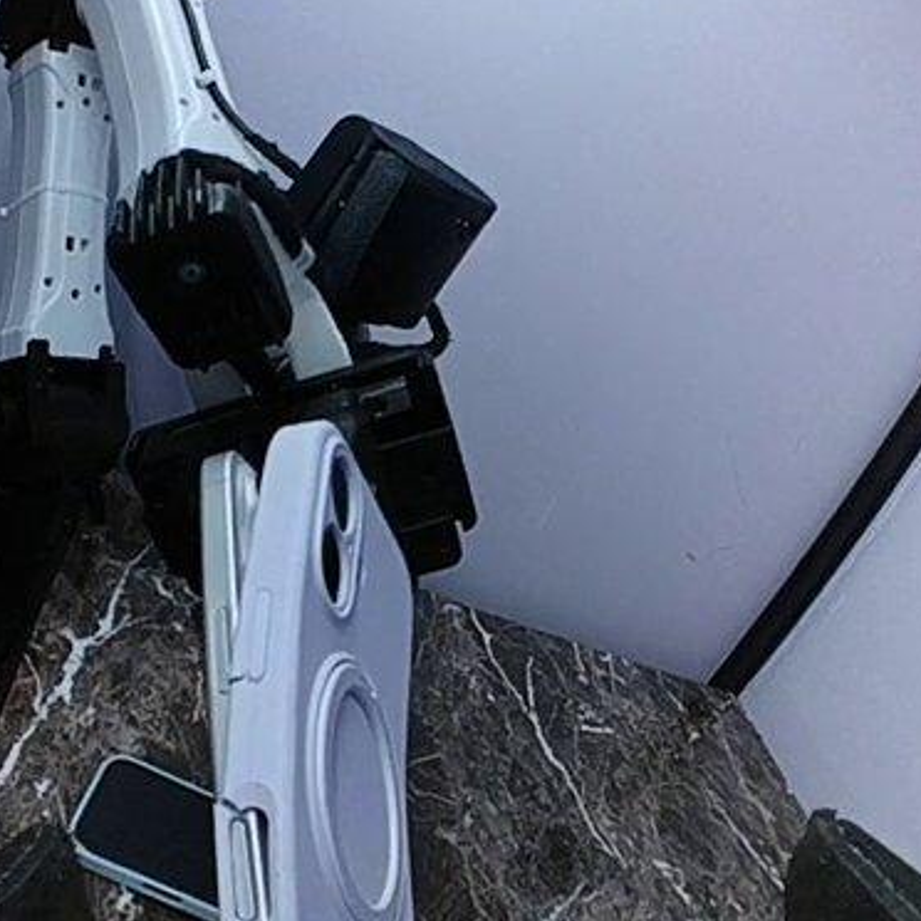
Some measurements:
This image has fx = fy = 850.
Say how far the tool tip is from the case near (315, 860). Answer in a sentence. Measured at the fingertips, my distance to the case near (315, 860) is 3.6 cm.
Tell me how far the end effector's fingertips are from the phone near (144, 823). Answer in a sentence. The phone near (144, 823) is located 34.6 cm from the end effector's fingertips.
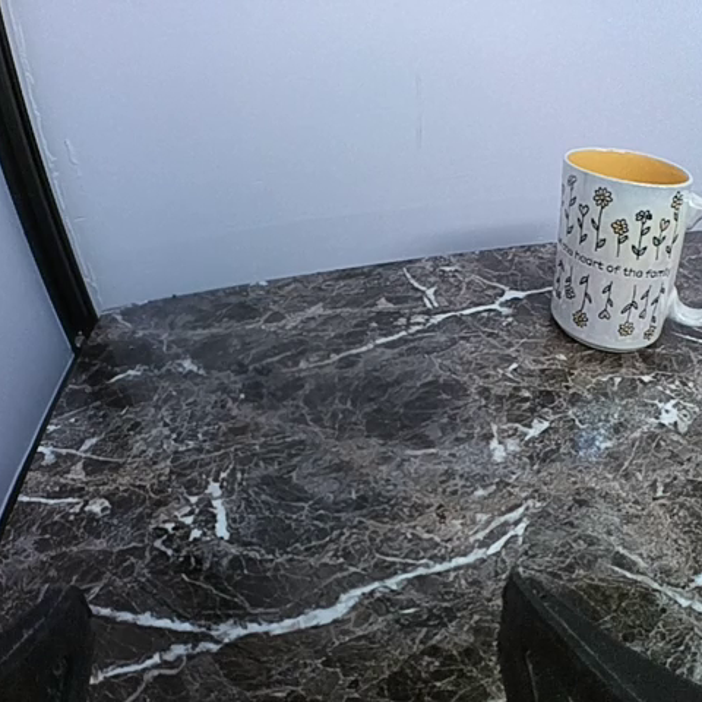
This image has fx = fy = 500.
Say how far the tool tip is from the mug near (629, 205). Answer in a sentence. Measured at the fingertips, my distance to the mug is 27.2 cm.
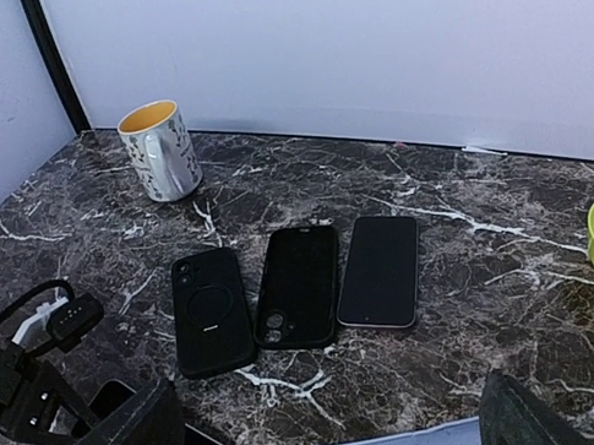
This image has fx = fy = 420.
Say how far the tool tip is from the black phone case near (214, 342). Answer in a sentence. Measured at the fingertips, my distance to the black phone case near (214, 342) is 29.6 cm.
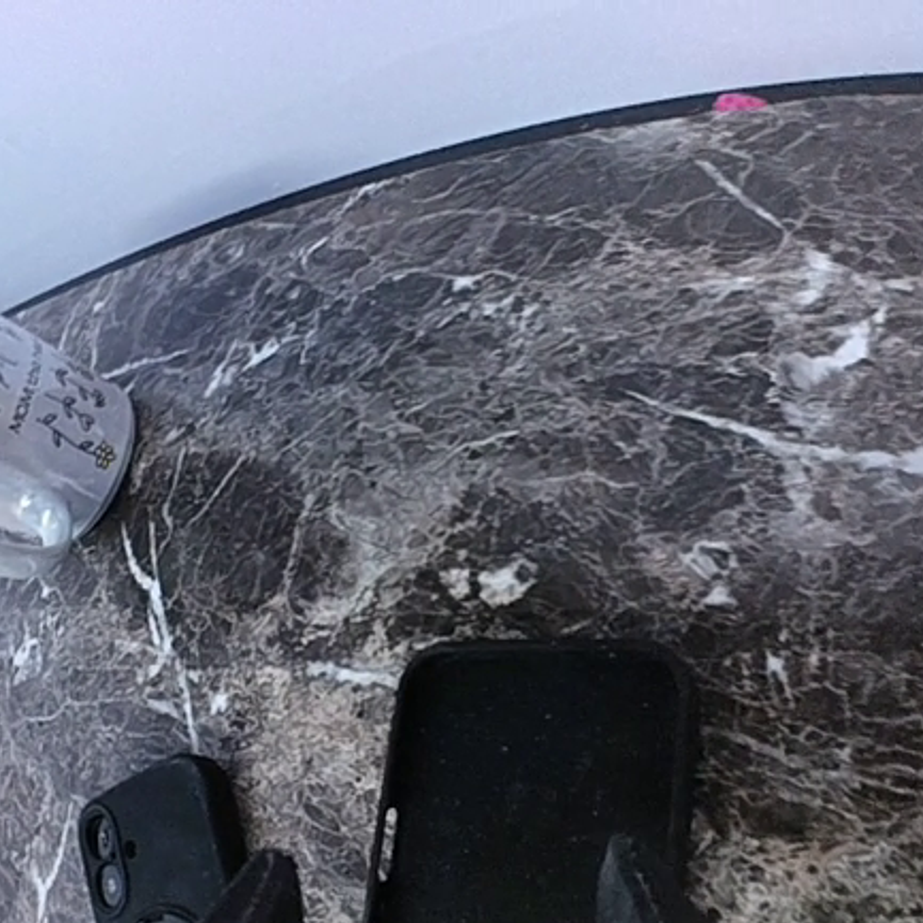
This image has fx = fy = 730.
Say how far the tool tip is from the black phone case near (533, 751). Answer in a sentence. Measured at the fingertips, my distance to the black phone case near (533, 751) is 7.1 cm.
